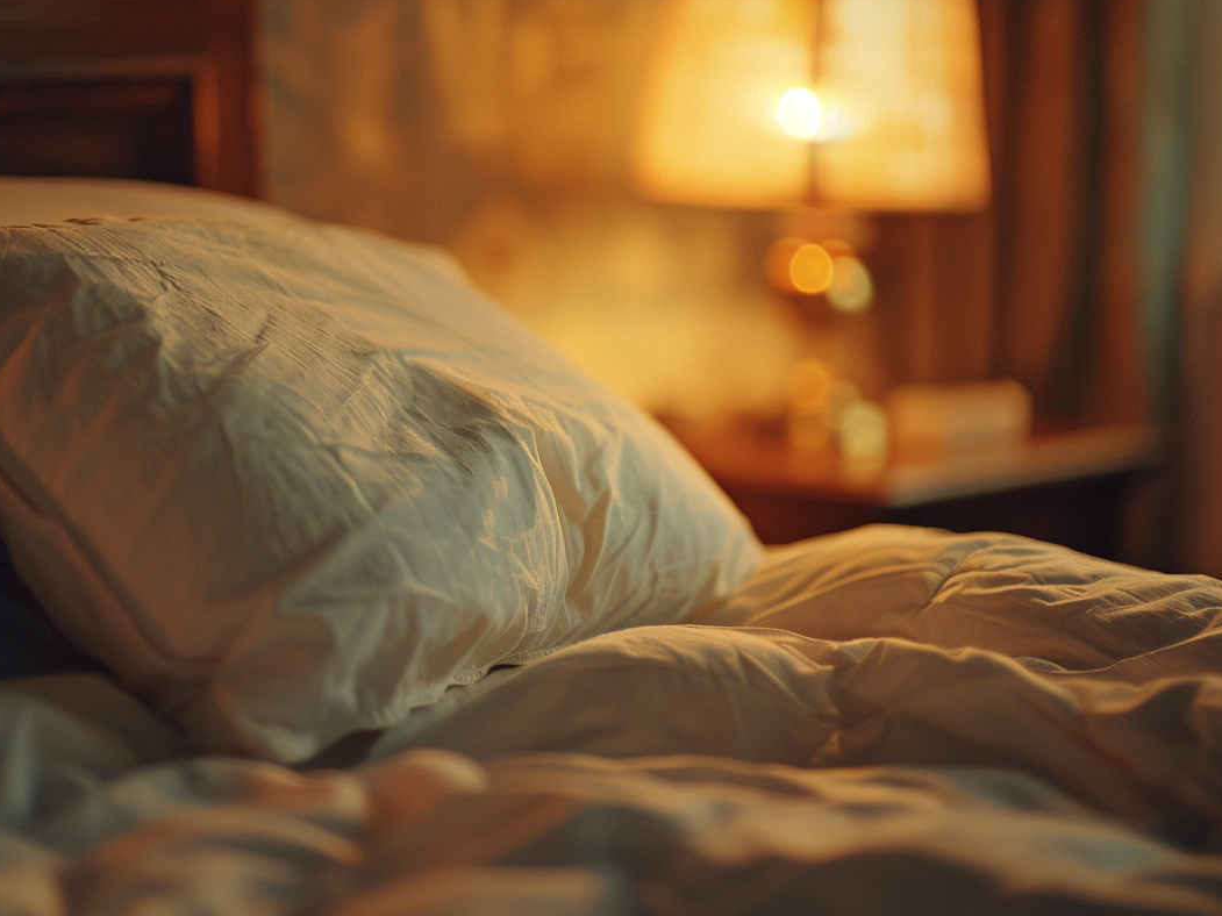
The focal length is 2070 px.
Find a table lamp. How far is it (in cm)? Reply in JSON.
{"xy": [817, 116], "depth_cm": 202.9}
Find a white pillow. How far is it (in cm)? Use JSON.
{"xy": [283, 462], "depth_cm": 126.6}
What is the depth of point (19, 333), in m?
1.299
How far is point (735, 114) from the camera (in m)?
2.036
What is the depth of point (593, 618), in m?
1.378
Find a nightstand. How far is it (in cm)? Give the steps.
Pixel: (942, 488)
Edge pixels: (704, 465), (1135, 488)
Span in pixels = √((1135 − 704)² + (488 − 465)²) = 432 px
True span ≈ 43.2 cm
Depth = focal length × true span ÷ span in pixels = 2070 × 43.2 ÷ 432 = 207.0 cm
